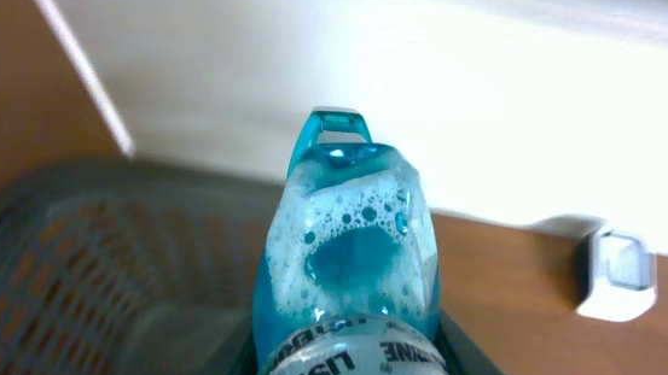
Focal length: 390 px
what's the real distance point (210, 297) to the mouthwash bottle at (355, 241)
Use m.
0.491 metres.
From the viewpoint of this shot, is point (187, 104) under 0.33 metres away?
No.
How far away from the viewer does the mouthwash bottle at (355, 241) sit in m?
0.077 metres.
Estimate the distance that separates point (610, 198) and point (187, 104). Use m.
0.660 metres.
